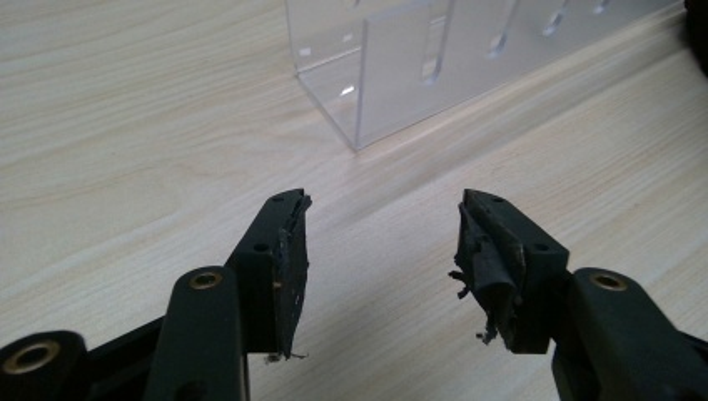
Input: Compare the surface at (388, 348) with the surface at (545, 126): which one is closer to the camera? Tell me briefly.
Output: Looks like the surface at (388, 348).
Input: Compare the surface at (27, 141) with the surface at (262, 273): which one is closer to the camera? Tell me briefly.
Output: Looks like the surface at (262, 273).
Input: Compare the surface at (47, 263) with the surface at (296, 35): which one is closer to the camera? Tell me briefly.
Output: Looks like the surface at (47, 263).
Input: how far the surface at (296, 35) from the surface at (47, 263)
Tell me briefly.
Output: Somewhere around 15 centimetres.
